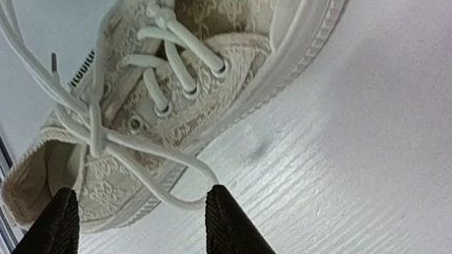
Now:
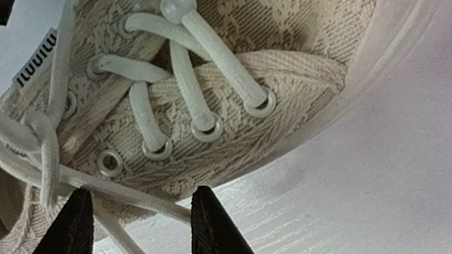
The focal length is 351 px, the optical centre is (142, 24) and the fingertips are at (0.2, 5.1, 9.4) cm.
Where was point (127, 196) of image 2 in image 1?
[148, 147]
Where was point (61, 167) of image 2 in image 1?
[103, 127]
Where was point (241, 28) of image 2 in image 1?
[210, 30]
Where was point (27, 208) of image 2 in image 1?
[82, 171]
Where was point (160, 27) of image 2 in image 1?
[157, 33]
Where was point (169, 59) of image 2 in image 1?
[164, 51]
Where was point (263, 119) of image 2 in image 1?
[224, 78]
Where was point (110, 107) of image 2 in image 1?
[132, 85]
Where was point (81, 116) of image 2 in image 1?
[115, 93]
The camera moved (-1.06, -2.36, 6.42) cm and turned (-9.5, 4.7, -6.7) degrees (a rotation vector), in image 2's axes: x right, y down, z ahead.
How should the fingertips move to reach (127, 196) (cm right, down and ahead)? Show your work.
In image 1: (148, 147)
Lens distortion: large, but it mostly cancels out here
With the camera's turn undone = (148, 147) rotated by (9.5, -4.7, 6.7) degrees = (109, 83)
Parallax in y = 83 − 196 = -113 px
Pixels from centre = 83 − 24 = 59 px
Depth = (focal length × move down − pixels from centre × move ahead) / parallax = (351 × (-2.36) − 59 × 6.42) / (-113) = (-828.36 − 378.78) / (-113) = -1207.14 / (-113) = 10.7 cm
Right of the camera ≈ -0.5 cm
Down from the camera ≈ 5.7 cm
Offset = (right, down, depth) − fingertips = (-0.5, 5.7, 10.7) − (0.2, 5.1, 9.4) = (-0.7, 0.6, 1.3) cm
If I closed now, would that point be between the fingertips? maybe
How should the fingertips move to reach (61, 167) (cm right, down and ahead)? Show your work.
In image 1: (103, 127)
Lens distortion: large, but it mostly cancels out here
With the camera's turn undone = (103, 127) rotated by (9.5, -4.7, 6.7) degrees = (67, 60)
Parallax in y = 60 − 167 = -107 px
Pixels from centre = 60 − 24 = 36 px
Depth = (focal length × move down − pixels from centre × move ahead) / parallax = (351 × (-2.36) − 36 × 6.42) / (-107) = (-828.36 − 231.12) / (-107) = -1059.48 / (-107) = 9.9 cm
Right of the camera ≈ -2.5 cm
Down from the camera ≈ 4.4 cm
Offset = (right, down, depth) − fingertips = (-2.5, 4.4, 9.9) − (0.2, 5.1, 9.4) = (-2.7, -0.7, 0.5) cm
If I closed now, would that point be between the fingertips? maybe
